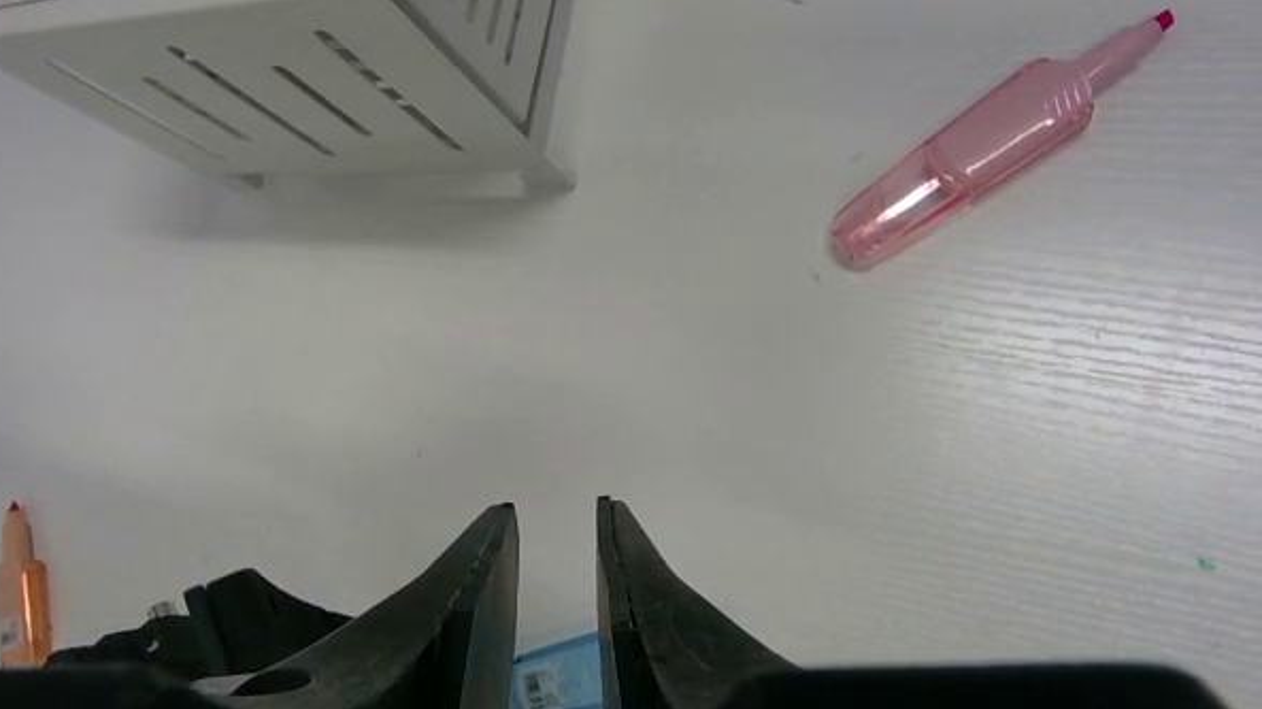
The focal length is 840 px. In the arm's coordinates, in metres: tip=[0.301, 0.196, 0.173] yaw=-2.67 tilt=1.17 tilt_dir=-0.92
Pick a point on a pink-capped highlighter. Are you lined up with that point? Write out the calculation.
Pink-capped highlighter: pixel (1041, 107)
Where the gripper would land if lowered vertically: (752, 570)
Gap right in the picture ≈ 0.104 m
Gap up in the picture ≈ 0.133 m
Picture right, in the arm's axes = (cos(yaw), sin(yaw)) = (cos(-2.67), sin(-2.67)) = (-0.891, -0.454)
Picture up, in the arm's axes = (-sin(yaw), cos(yaw)) = (0.454, -0.891)
Move = gap right · picture right + gap up · picture up = 0.104 · (-0.891, -0.454) + 0.133 · (0.454, -0.891) = (-0.032, -0.166) m
Goal = tip + move = (0.301, 0.196) + (-0.032, -0.166) = (0.269, 0.030) m
Distance to move = √((-0.032)² + (-0.166)²) = 0.169 m
Lined up (within 0.02 m)? 0.169 ≥ 0.02, so no
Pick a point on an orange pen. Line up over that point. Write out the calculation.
Orange pen: pixel (20, 575)
Where the gripper would land if lowered vertically: (752, 570)
Gap right in the picture ≈ -0.359 m
Gap up in the picture ≈ 0.010 m
Picture right, in the arm's axes = (cos(yaw), sin(yaw)) = (cos(-2.67), sin(-2.67)) = (-0.891, -0.454)
Picture up, in the arm's axes = (-sin(yaw), cos(yaw)) = (0.454, -0.891)
Move = gap right · picture right + gap up · picture up = -0.359 · (-0.891, -0.454) + 0.010 · (0.454, -0.891) = (0.324, 0.154) m
Goal = tip + move = (0.301, 0.196) + (0.324, 0.154) = (0.625, 0.350) m
Distance to move = √(0.324² + 0.154²) = 0.359 m
Lined up before moving (within 0.02 m)? 0.359 ≥ 0.02, so no
